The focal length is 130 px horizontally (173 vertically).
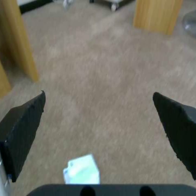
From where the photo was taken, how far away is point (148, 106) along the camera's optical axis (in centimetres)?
49.1

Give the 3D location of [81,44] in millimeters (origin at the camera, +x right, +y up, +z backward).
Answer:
(-94, 229, -746)

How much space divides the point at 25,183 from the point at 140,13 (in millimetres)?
872

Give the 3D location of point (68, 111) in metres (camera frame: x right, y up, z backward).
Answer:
(-0.108, -0.035, -0.468)

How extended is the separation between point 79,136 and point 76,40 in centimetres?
50.8

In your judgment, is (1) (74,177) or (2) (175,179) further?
(2) (175,179)

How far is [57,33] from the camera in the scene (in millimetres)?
828

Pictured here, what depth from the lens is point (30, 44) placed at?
74.7cm

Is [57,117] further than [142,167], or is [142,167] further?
[57,117]

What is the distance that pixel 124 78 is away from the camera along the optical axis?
0.580m

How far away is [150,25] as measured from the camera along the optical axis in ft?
2.716

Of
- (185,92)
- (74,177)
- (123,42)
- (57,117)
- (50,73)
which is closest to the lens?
(74,177)

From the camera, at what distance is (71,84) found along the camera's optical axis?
0.551 meters

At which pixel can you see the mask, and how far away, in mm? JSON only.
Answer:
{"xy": [82, 171], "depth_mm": 324}

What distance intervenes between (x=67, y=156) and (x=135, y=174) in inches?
7.50

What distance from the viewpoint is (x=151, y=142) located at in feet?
1.343

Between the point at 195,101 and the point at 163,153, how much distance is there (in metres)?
0.235

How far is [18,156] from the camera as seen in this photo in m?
0.076
